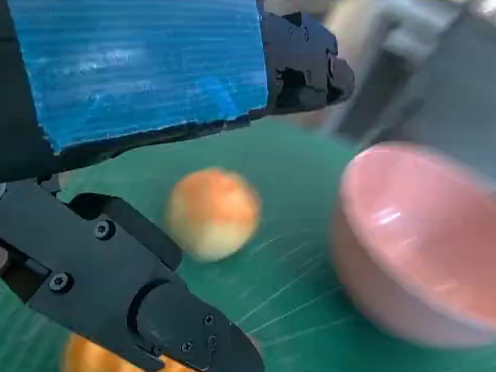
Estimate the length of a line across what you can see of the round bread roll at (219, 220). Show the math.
Real span ≈ 7.2 cm
Edges: (180, 181), (243, 244)
Span in the image = √((243 - 180)² + (244 - 181)²) = 89 px
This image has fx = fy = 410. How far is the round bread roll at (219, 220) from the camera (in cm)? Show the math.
Depth = focal length · real span / span in the image = 410 · 7.2 / 89 = 33.2 cm
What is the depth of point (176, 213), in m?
0.323
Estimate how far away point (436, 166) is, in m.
0.399
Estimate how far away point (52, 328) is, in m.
0.255
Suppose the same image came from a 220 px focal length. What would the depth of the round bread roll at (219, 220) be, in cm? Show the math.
Depth = focal length · real span / span in the image = 220 · 7.2 / 89 = 17.8 cm
